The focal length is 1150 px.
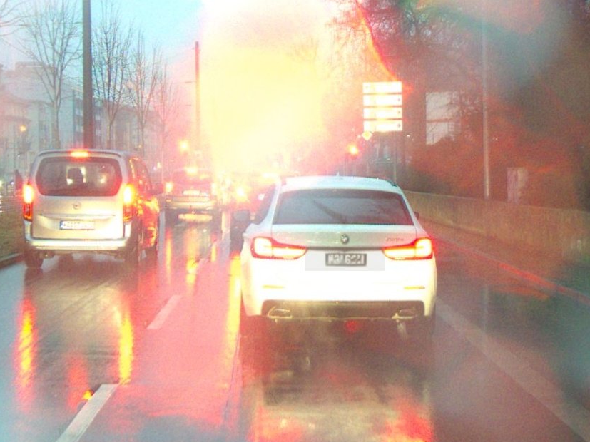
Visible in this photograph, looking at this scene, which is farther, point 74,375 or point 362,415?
point 74,375

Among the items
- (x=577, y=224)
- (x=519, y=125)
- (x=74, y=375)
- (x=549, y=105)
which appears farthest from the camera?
(x=519, y=125)

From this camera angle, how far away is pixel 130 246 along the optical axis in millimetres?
17346

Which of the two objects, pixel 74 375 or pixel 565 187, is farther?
pixel 565 187

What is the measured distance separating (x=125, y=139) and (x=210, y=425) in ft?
27.1

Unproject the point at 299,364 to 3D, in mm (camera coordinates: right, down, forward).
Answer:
(34, 1177, 10001)

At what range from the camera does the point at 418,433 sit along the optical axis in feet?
32.6

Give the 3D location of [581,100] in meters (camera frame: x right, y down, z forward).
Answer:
(5.81, -2.33, 23.26)

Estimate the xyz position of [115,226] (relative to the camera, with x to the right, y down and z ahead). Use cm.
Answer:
(-270, 8, 1736)

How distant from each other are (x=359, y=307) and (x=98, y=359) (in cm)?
823

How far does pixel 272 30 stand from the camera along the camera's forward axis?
172ft

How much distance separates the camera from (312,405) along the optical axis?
989 cm

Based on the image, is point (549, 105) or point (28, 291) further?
point (549, 105)

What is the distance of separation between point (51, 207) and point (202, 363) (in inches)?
322

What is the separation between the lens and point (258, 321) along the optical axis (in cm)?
1001

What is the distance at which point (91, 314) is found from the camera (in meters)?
17.3

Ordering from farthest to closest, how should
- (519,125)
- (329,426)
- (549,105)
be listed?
(519,125) → (549,105) → (329,426)

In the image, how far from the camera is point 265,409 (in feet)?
32.3

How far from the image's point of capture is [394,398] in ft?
32.5

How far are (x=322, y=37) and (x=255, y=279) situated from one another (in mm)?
43369

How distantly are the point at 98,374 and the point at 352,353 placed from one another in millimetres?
8201

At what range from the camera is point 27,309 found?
57.0 feet

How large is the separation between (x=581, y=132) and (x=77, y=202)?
35.4 ft
